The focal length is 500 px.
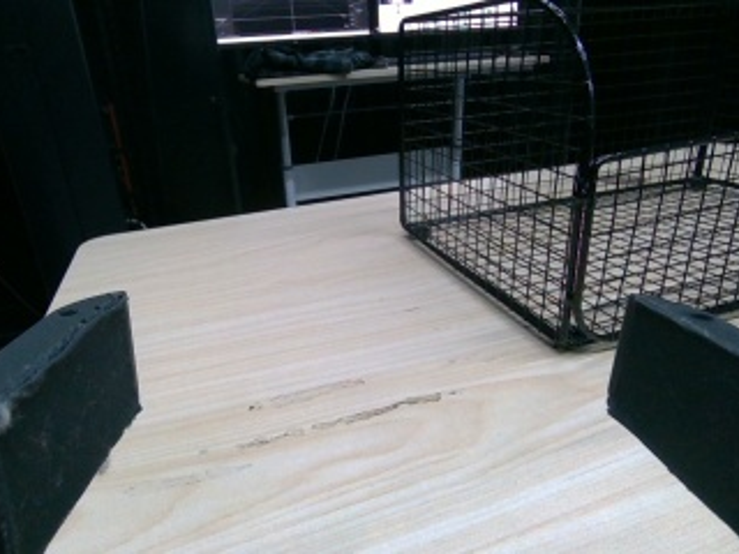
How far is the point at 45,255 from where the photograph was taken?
1.387 m

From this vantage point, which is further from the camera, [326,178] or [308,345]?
[326,178]

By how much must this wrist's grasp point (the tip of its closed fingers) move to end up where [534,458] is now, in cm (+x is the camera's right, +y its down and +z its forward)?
(6.3, 6.2, 8.3)

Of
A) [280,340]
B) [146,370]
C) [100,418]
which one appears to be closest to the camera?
[100,418]

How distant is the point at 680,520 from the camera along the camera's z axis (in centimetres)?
17.0

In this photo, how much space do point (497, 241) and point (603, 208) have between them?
0.409ft

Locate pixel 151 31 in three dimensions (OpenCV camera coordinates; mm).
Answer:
(-709, -801, 1570)

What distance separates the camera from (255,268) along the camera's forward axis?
0.380 metres

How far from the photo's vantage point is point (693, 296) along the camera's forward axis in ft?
1.010

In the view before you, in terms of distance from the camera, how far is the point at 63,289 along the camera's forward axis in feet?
1.195

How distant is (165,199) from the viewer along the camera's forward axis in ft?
5.926

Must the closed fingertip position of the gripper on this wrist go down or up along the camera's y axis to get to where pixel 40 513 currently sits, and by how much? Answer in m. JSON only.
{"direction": "down", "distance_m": 0.021}

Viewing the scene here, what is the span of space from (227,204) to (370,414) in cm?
164.3

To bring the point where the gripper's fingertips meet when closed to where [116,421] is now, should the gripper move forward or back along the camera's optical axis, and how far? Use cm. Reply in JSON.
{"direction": "back", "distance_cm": 3.7}

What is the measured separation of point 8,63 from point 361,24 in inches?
56.00

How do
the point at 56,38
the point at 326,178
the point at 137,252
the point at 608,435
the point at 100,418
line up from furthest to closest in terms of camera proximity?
1. the point at 326,178
2. the point at 56,38
3. the point at 137,252
4. the point at 608,435
5. the point at 100,418

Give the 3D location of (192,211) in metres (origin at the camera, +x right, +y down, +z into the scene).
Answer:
(-0.650, -0.242, 1.796)

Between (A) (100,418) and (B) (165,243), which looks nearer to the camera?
(A) (100,418)

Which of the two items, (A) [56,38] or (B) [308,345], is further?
(A) [56,38]

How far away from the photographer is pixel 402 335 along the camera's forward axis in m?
0.284

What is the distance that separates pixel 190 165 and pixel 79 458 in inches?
71.16

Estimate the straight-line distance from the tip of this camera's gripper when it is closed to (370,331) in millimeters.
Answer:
178

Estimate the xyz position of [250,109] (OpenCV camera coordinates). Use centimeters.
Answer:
(-50.6, -71.1, 209.3)

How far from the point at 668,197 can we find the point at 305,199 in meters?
1.650

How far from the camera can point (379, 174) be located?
2.049 m

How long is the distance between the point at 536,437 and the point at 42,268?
1575 millimetres

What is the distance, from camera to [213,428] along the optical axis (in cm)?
21.7
